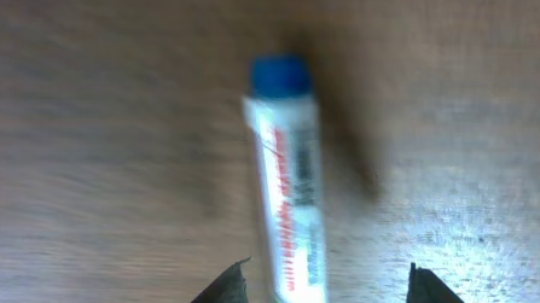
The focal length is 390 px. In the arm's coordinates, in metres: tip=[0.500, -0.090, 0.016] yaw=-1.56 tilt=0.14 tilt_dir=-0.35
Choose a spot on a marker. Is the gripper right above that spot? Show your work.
Marker: at (280, 106)
Spot straight below the gripper: (327, 262)
Error right in the image ~ -0.011 m
Error up in the image ~ 0.042 m
Image right, in the arm's axes = (cos(yaw), sin(yaw)) = (cos(-1.56), sin(-1.56)) = (0.011, -1.000)
Image up, in the arm's axes = (-sin(yaw), cos(yaw)) = (1.000, 0.011)
Move = error right * image right + error up * image up = -0.011 * (0.011, -1.000) + 0.042 * (1.000, 0.011) = (0.042, 0.011) m
New position = tip + move = (0.500, -0.090) + (0.042, 0.011) = (0.542, -0.079) m
Length of the move = sqrt(0.042**2 + 0.011**2) = 0.043 m
Lined up (within 0.02 m)? 0.043 >= 0.02, so no
